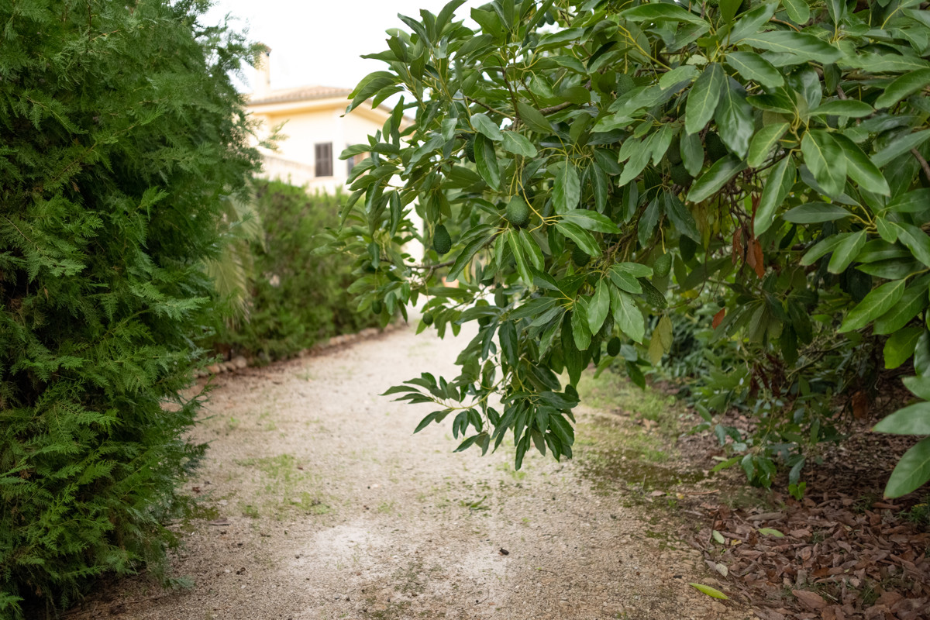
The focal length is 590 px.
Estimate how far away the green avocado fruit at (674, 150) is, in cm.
180.8
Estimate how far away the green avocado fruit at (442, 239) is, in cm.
218.4
